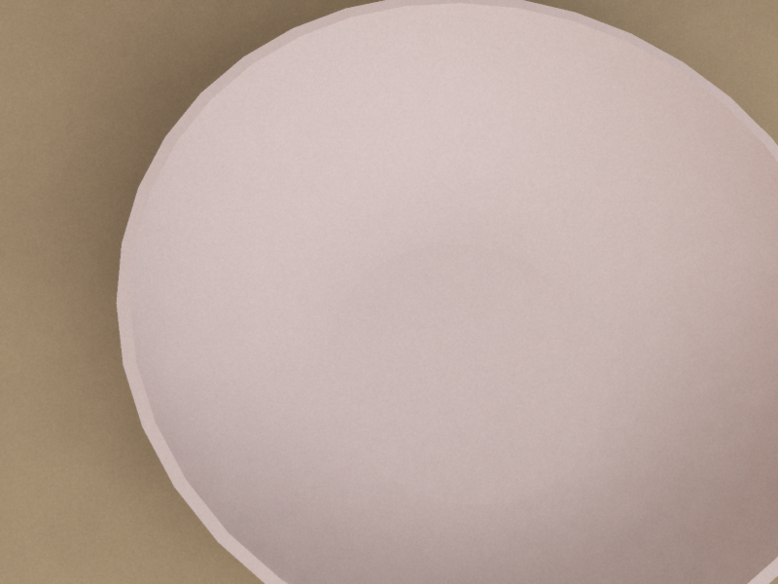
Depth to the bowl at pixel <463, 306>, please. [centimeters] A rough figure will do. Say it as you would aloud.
forty-two centimetres
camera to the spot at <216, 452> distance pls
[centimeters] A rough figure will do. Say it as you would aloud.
thirty-seven centimetres
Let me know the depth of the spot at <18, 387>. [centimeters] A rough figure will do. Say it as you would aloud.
forty centimetres
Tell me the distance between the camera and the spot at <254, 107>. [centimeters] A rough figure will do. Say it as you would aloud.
forty-one centimetres
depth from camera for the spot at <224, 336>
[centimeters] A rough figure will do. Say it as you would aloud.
forty centimetres
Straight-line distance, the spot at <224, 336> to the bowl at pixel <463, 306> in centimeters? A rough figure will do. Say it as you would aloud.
seven centimetres
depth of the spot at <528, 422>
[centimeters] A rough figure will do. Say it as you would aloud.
forty-one centimetres
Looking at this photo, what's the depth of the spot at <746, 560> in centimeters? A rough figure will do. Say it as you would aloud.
thirty-seven centimetres
